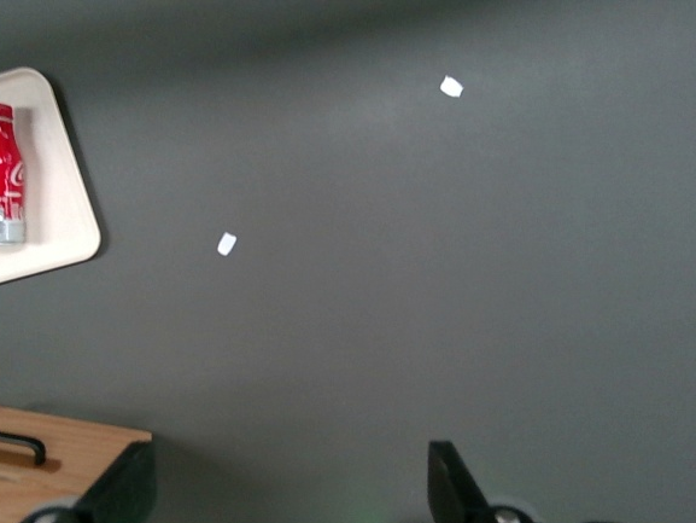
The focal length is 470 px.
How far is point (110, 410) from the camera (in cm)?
71.8
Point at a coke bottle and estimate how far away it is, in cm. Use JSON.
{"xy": [1, 172], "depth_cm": 61.9}
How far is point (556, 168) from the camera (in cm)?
65.5
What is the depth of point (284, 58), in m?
0.633
